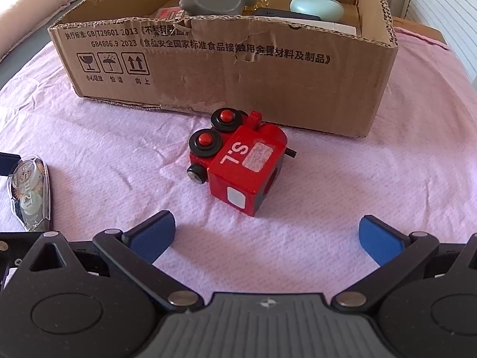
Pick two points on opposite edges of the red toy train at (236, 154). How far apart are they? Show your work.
Physical span ≈ 5.3 cm
Opposite edges: (210, 192), (261, 118)
Span in pixels = √((261 - 210)² + (192 - 118)²) = 90 px
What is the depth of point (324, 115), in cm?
17.8
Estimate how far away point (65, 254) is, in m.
0.063
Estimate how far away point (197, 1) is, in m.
0.156
